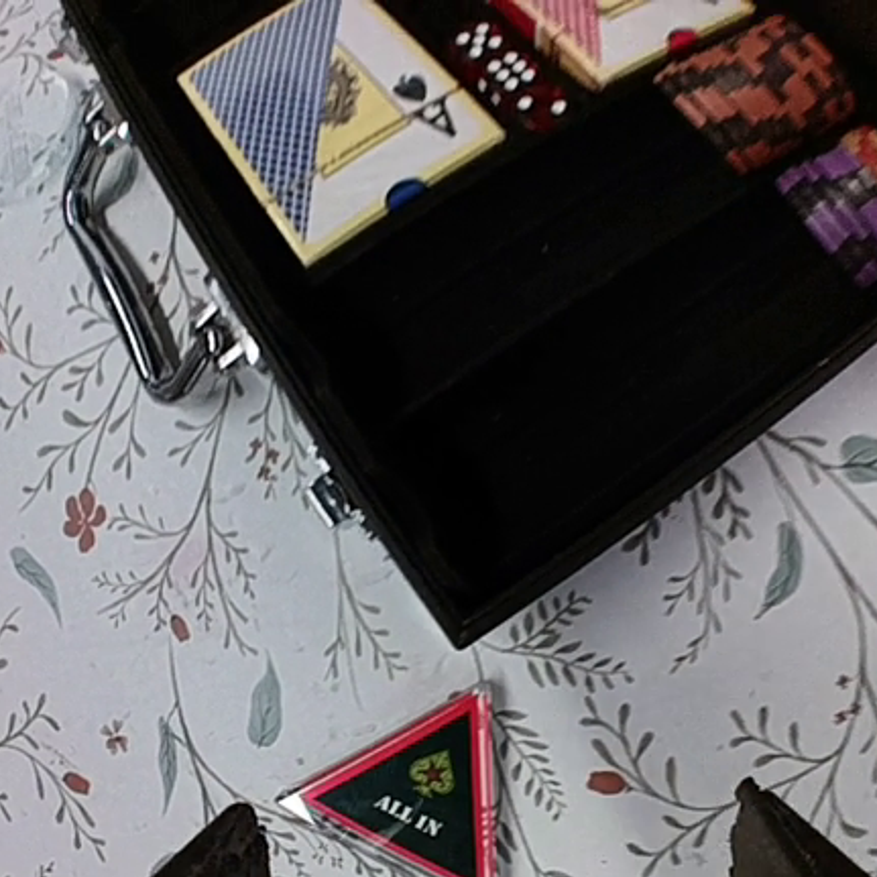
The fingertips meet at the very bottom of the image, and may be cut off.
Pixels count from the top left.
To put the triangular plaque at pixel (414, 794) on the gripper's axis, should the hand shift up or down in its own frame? down
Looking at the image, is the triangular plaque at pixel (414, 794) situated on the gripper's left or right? left
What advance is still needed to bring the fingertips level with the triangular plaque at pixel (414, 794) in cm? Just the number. 6.2
